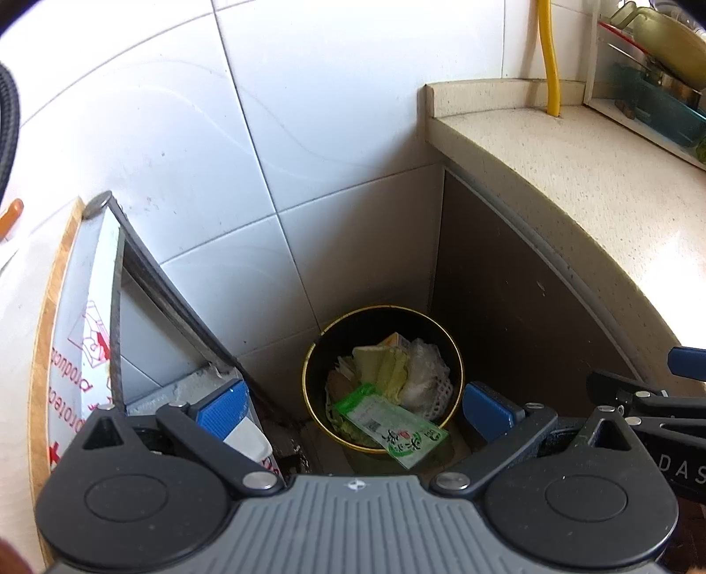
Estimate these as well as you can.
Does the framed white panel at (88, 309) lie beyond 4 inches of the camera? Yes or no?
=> Yes
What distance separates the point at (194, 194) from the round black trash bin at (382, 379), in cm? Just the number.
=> 35.7
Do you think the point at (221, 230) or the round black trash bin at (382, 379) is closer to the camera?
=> point at (221, 230)
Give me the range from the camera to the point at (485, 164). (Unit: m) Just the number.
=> 0.284
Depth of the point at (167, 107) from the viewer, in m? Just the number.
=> 0.226
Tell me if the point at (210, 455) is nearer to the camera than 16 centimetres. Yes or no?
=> Yes
